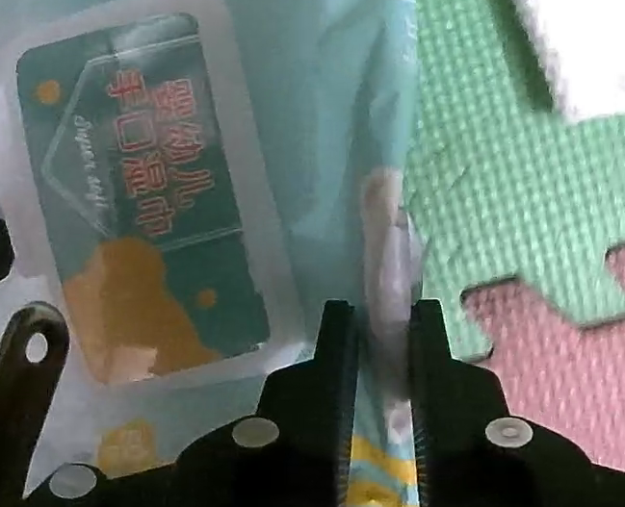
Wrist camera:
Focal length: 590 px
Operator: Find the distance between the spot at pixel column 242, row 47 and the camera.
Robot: approximately 141 mm
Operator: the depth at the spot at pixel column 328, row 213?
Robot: approximately 147 mm
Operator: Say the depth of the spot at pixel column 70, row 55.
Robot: approximately 144 mm
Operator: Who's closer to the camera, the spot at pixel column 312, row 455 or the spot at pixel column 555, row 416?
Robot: the spot at pixel column 312, row 455
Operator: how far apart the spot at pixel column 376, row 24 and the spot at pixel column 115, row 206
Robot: approximately 81 mm
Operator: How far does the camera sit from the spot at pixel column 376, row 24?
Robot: approximately 136 mm
